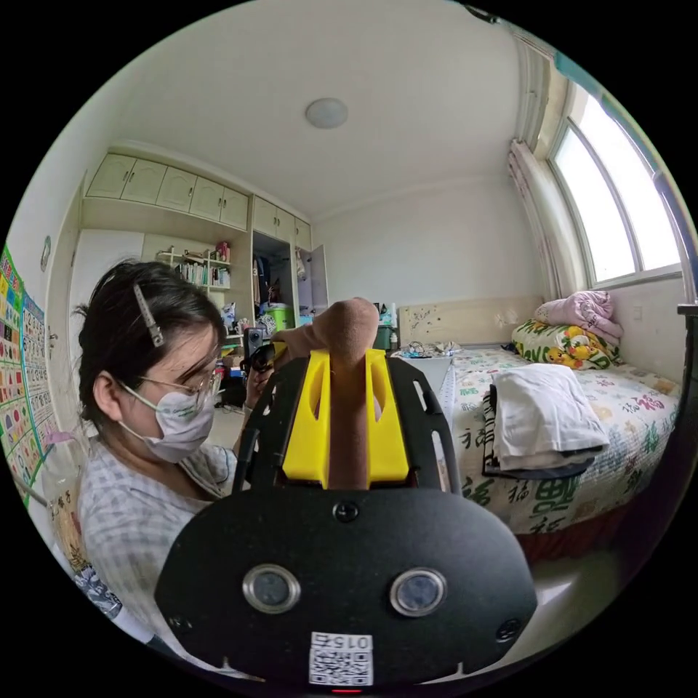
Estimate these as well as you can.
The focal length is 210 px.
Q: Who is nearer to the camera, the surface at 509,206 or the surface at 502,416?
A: The surface at 502,416.
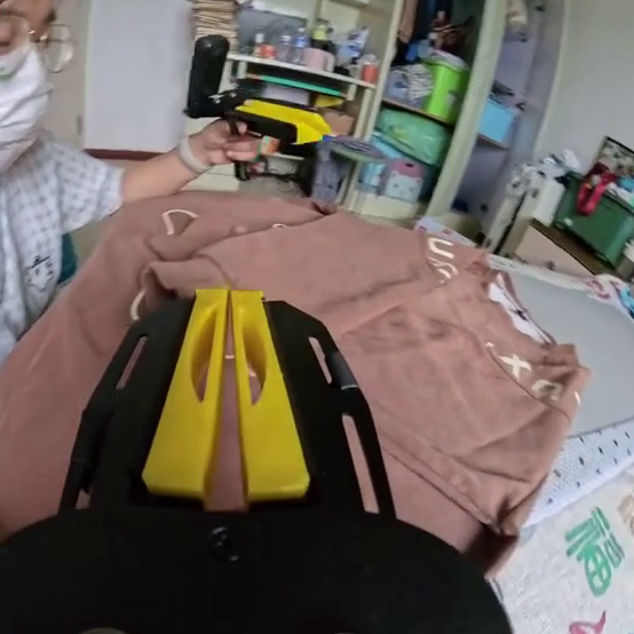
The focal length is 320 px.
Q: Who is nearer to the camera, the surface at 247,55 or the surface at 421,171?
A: The surface at 247,55.
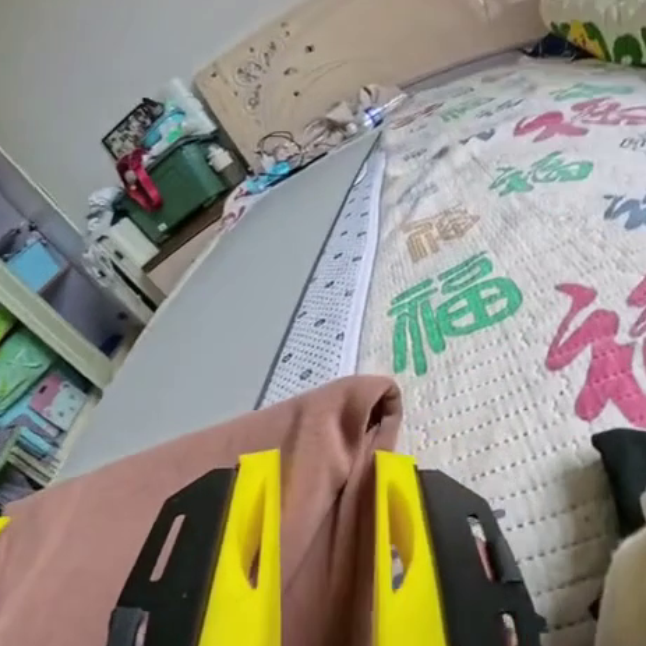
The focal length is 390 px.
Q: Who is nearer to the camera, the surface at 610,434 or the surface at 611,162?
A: The surface at 610,434.
